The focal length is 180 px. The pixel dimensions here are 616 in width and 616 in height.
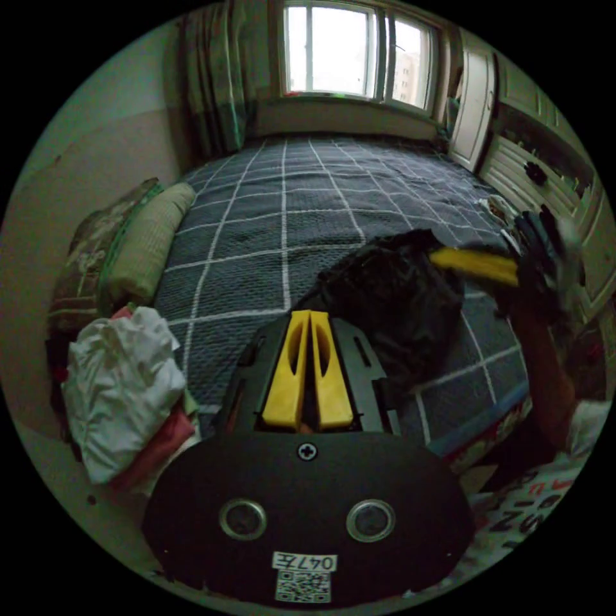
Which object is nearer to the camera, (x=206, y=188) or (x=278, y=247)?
(x=278, y=247)

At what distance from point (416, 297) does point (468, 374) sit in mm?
182

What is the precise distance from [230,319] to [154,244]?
28.9cm

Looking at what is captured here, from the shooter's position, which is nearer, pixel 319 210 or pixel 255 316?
pixel 255 316

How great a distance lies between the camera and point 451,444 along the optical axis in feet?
0.628

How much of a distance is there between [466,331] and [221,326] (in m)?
0.480

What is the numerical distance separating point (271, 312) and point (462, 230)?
729 mm

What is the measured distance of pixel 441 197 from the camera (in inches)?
24.31

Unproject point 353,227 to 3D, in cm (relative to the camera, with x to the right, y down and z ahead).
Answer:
(10.9, -22.1, 42.7)

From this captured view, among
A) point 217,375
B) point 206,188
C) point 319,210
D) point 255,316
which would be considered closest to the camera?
point 217,375

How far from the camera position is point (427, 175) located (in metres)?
0.763

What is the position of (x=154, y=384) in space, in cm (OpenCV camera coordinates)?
(-20.6, 9.3, 17.6)

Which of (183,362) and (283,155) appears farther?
(283,155)

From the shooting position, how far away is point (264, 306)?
0.318 metres

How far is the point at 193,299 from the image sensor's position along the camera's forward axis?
12.83 inches

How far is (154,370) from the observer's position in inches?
7.29

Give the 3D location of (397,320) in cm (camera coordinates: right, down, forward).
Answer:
(14.1, 1.0, 27.4)

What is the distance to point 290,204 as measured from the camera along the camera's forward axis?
0.489m

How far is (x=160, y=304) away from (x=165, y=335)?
14.3cm

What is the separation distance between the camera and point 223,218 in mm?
470

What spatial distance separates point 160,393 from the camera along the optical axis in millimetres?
171

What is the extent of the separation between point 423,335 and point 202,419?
36.7cm

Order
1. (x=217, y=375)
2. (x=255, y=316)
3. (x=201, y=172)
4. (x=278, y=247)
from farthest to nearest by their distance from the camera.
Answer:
(x=201, y=172) > (x=278, y=247) > (x=255, y=316) > (x=217, y=375)
